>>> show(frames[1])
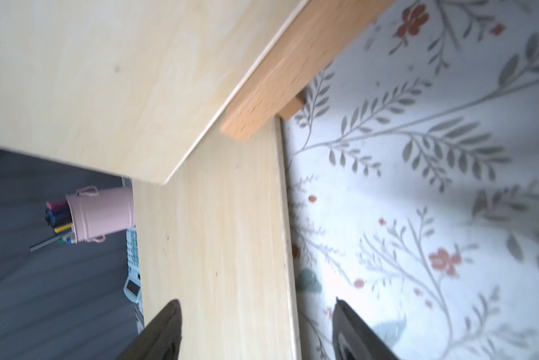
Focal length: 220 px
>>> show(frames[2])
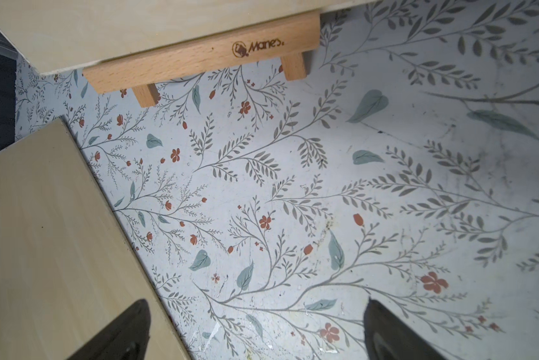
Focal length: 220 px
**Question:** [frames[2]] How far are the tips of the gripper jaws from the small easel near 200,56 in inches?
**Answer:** 6.6 inches

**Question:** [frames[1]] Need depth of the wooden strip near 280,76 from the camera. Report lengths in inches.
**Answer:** 4.0 inches

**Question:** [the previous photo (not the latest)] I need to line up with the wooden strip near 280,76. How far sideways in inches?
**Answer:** right by 0.4 inches

